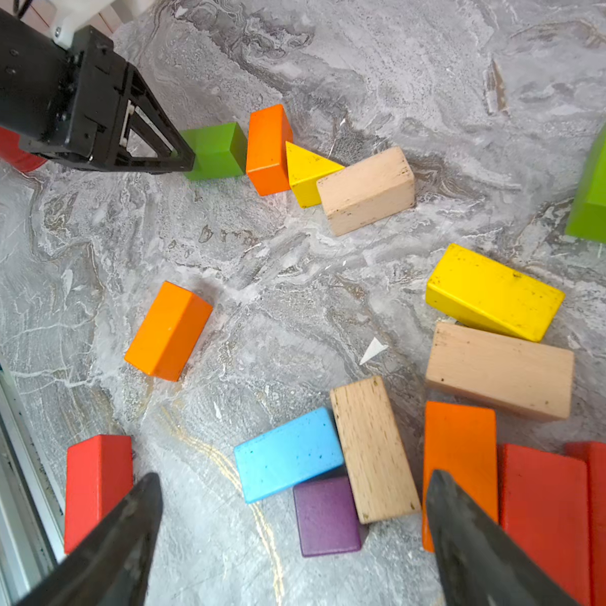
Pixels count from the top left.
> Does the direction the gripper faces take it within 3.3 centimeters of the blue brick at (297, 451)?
No.
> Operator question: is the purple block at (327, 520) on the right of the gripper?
Yes.
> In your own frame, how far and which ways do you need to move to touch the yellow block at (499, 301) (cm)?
Right: 10.3 centimeters / up: 0.9 centimeters / forward: 9.3 centimeters.
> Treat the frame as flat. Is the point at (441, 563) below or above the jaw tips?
Below.
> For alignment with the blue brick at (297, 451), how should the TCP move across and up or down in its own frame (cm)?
Left: 0.1 centimeters / down: 5.9 centimeters.
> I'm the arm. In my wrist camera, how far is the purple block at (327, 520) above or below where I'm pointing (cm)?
Down: 7.6 centimeters.
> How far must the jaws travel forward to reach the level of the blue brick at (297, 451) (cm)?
Around 6.4 centimeters.
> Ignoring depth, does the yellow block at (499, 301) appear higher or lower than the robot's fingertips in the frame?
Higher.
